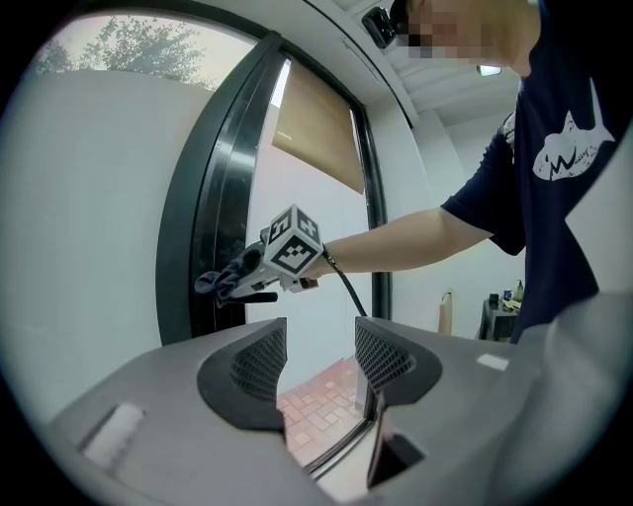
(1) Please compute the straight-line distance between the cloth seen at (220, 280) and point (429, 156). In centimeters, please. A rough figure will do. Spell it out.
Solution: one hundred seventy-three centimetres
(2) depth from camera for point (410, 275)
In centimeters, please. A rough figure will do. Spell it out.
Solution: seventy-nine centimetres
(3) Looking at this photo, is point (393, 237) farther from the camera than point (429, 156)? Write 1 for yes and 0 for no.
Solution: 0
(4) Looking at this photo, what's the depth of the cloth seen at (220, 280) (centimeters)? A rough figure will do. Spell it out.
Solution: twenty-three centimetres
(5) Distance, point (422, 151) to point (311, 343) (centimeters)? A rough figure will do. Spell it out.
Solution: one hundred seventy-four centimetres
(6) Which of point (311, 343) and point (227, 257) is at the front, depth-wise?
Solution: point (227, 257)
